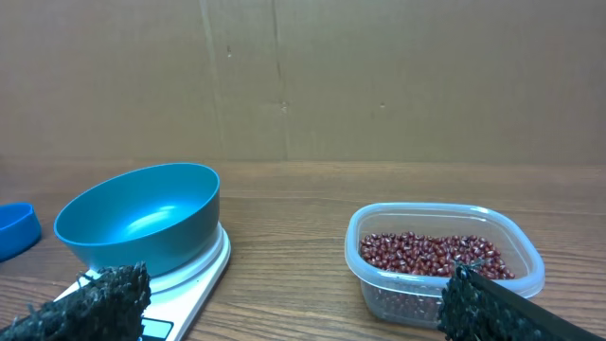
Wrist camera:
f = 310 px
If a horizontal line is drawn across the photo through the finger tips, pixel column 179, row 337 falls below it.
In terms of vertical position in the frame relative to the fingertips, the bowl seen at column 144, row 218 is further up.
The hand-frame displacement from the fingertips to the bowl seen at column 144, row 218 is 20 cm to the left, 15 cm down and 26 cm forward.
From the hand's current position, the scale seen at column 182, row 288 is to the left.
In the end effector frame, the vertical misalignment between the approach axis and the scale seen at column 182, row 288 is 17 cm down.
